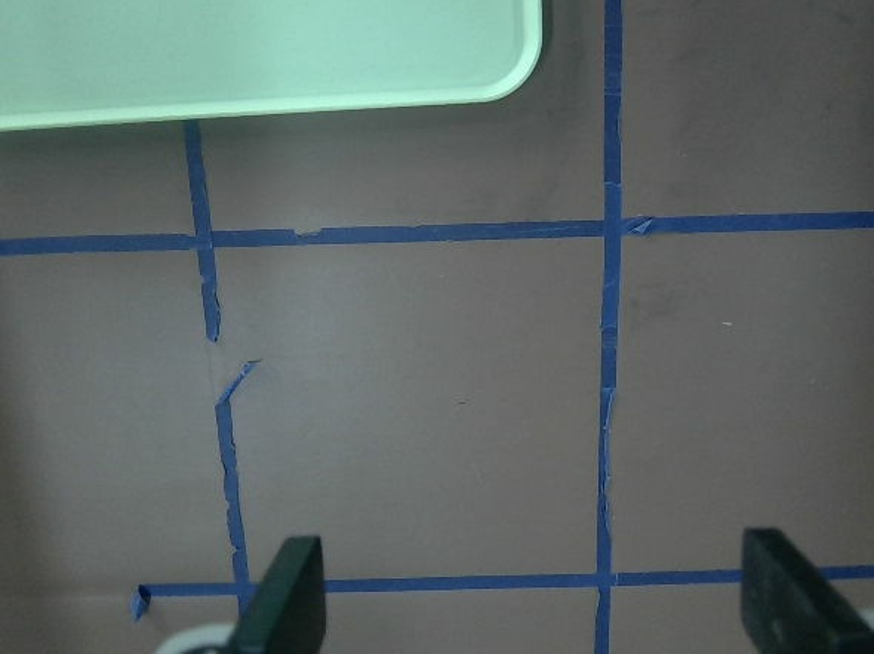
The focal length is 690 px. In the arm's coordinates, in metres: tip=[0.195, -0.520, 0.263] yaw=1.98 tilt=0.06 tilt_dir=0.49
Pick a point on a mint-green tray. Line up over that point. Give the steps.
Mint-green tray: at (120, 31)
Spot straight below the gripper: (497, 325)
Gap right in the image ≈ -0.207 m
Gap up in the image ≈ 0.176 m
Image right, in the arm's axes = (cos(yaw), sin(yaw)) = (cos(1.98), sin(1.98)) = (-0.398, 0.917)
Image up, in the arm's axes = (-sin(yaw), cos(yaw)) = (-0.917, -0.398)
Move = gap right * image right + gap up * image up = -0.207 * (-0.398, 0.917) + 0.176 * (-0.917, -0.398) = (-0.079, -0.260) m
Goal = tip + move = (0.195, -0.520) + (-0.079, -0.260) = (0.116, -0.780) m
Distance to move = sqrt((-0.079)^2 + (-0.260)^2) = 0.272 m
Already lined up (within 0.02 m)? 0.272 >= 0.02, so no
